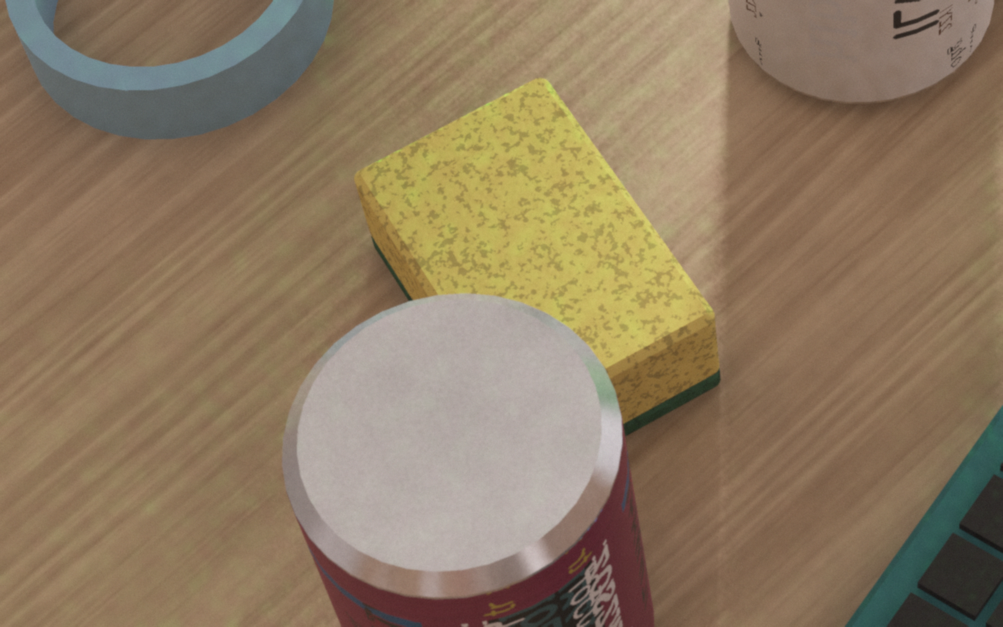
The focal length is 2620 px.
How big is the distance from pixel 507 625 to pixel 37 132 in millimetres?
263

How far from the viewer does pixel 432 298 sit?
0.581 metres

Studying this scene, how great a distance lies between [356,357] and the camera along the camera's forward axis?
57.2 cm

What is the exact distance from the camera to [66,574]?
2.224ft

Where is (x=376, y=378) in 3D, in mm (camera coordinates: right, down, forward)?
(-27, 14, 569)

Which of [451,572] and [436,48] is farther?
[436,48]

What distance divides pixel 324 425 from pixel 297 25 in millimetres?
203

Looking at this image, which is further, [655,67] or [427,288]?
[655,67]

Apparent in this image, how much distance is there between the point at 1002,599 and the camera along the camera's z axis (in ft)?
2.051

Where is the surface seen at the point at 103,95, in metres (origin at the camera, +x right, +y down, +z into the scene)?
(-0.111, -0.061, 0.731)

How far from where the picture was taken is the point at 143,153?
74.4cm

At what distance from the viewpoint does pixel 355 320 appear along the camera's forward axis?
70.7cm

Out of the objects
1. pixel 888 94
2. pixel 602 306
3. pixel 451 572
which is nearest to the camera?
pixel 451 572

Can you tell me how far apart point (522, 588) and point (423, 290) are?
0.141m

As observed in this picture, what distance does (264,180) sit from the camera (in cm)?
73.4

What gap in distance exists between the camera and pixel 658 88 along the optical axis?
2.410 ft

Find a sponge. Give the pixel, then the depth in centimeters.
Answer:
(544, 243), 67.1 centimeters

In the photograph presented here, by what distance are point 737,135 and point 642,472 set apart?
4.22 inches
